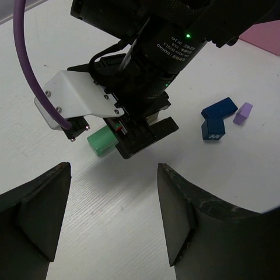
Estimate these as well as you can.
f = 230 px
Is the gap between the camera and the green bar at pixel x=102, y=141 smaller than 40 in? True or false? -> True
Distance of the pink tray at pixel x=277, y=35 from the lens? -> 18.7 in
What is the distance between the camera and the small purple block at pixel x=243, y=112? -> 16.3 in
